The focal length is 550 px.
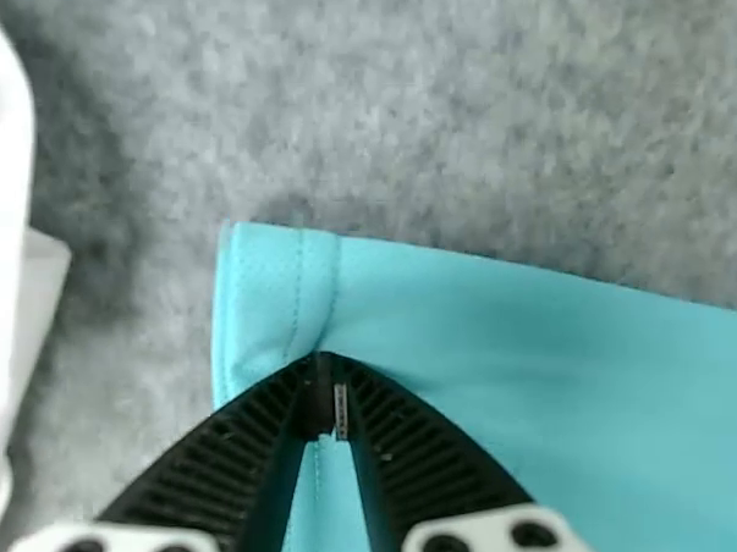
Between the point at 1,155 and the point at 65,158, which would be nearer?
the point at 1,155

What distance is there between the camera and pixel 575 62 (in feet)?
0.322

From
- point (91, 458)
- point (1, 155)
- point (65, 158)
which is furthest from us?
point (91, 458)

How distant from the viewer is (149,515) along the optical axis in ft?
0.262

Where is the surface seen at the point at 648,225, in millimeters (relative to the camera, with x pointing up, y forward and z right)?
(10, 111, 55)

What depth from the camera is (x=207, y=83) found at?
97 mm

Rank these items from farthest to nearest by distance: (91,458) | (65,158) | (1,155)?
(91,458) > (65,158) > (1,155)

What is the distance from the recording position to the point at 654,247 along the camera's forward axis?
113 millimetres

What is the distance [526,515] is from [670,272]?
63 mm

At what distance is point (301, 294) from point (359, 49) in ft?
0.152

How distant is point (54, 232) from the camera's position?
0.348ft

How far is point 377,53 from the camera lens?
9.6cm

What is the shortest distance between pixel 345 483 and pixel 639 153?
0.093 meters

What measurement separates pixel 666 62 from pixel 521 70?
0.025m

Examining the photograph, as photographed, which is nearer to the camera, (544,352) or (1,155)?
(1,155)

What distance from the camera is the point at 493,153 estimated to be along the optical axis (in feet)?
0.341

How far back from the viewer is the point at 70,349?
0.117m

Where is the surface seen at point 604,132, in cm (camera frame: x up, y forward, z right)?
(2.6, 10.3, 4.3)

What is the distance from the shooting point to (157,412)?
0.408ft

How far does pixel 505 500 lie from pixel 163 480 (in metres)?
0.053

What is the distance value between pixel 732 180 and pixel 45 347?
142 millimetres

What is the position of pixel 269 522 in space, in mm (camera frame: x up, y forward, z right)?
(-40, 91, -16)

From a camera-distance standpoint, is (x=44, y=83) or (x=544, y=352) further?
(x=544, y=352)
